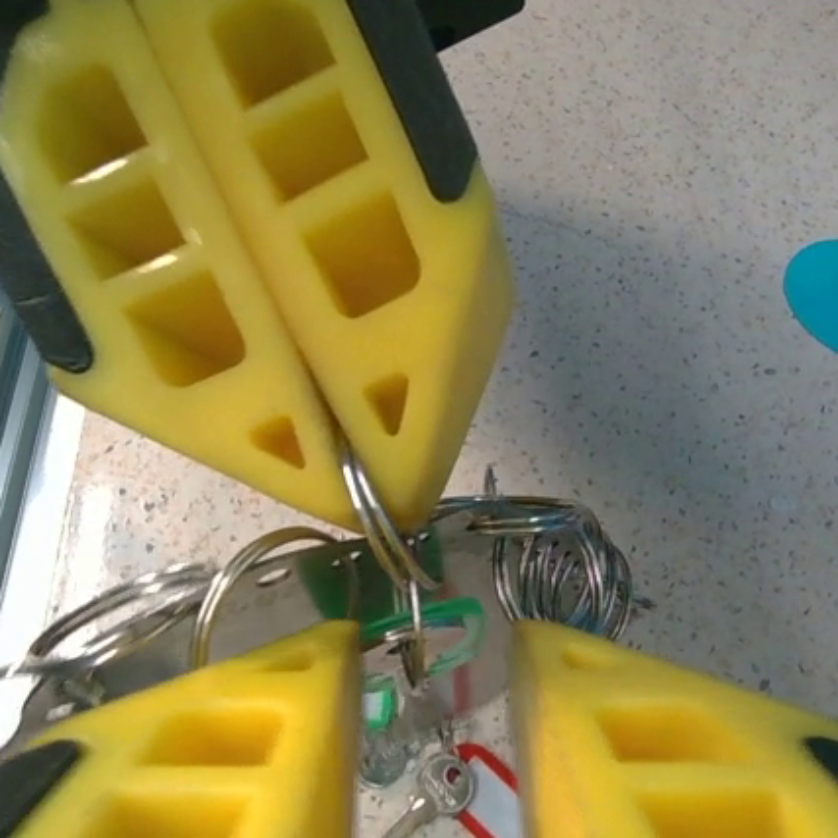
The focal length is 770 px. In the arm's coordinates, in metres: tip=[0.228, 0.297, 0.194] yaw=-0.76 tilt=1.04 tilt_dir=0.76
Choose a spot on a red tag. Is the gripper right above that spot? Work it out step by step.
Red tag: at (497, 793)
Where the gripper would land: (396, 791)
Offset right in the image ≈ 0.033 m
Offset up in the image ≈ -0.001 m
Image right, in the arm's axes = (cos(yaw), sin(yaw)) = (cos(-0.76), sin(-0.76)) = (0.725, -0.689)
Image up, in the arm's axes = (-sin(yaw), cos(yaw)) = (0.689, 0.725)
Move = offset right * image right + offset up * image up = 0.033 * (0.725, -0.689) + (-0.001) * (0.689, 0.725) = (0.023, -0.023) m
Goal = tip + move = (0.228, 0.297) + (0.023, -0.023) = (0.251, 0.274) m
Length of the move = sqrt(0.023^2 + (-0.023)^2) = 0.033 m
Lined up (within 0.02 m)? 0.033 >= 0.02, so no
